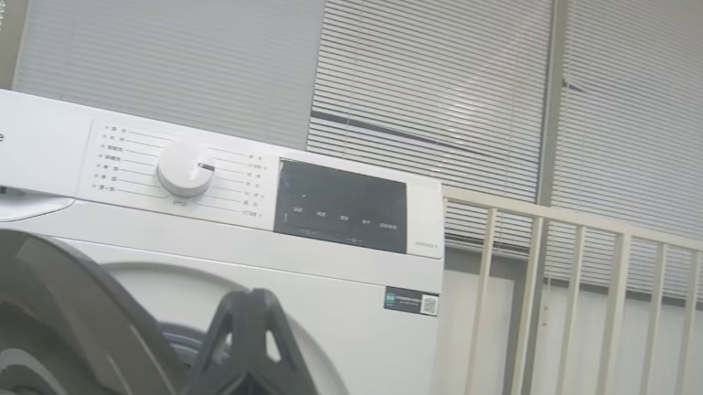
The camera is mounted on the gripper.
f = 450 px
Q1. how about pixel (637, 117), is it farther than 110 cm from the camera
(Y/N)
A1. Y.

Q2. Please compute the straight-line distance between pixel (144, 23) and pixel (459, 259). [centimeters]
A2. 107 cm.

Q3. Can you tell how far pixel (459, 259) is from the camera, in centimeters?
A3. 136 cm.

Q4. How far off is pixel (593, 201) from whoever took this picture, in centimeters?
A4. 155 cm.

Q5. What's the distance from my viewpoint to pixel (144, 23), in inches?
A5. 43 in.

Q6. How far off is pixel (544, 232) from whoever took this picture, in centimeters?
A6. 142 cm.

